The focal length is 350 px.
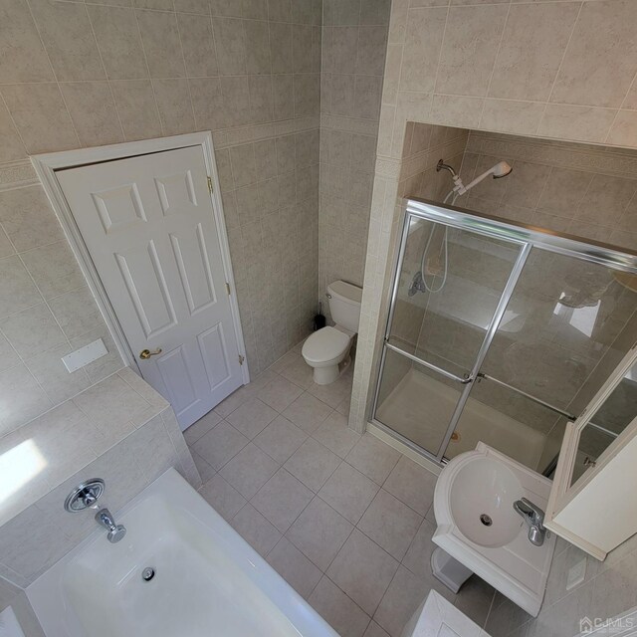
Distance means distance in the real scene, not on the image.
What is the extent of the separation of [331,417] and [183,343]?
4.10 ft

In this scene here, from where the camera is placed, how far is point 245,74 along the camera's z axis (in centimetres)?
188

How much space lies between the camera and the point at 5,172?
1273 mm

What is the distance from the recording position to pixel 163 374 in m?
2.22

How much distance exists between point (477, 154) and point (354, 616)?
2.71 metres

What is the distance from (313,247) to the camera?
2979mm

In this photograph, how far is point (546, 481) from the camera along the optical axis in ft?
5.15

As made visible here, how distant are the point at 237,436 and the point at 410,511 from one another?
4.25 ft

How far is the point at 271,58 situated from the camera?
1970mm

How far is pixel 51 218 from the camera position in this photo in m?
1.44

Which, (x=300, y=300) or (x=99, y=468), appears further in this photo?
(x=300, y=300)

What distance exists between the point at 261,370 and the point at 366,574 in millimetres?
1692

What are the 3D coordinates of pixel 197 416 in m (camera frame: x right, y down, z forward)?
(-0.92, 0.75, 2.64)

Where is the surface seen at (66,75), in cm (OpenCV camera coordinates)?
(-96, -93, 131)

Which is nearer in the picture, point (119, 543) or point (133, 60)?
point (133, 60)

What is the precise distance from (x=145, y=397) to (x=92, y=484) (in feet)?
1.42

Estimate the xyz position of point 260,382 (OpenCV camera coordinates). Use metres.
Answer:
(-0.50, 0.56, 2.99)

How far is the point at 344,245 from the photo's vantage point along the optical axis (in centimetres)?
288

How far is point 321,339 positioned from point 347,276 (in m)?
0.61

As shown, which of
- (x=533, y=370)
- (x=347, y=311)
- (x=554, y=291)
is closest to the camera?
(x=554, y=291)

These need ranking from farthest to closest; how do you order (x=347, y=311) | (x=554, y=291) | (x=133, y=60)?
(x=347, y=311)
(x=554, y=291)
(x=133, y=60)

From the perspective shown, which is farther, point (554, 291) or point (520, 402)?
point (520, 402)

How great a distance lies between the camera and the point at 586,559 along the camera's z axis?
3.57ft
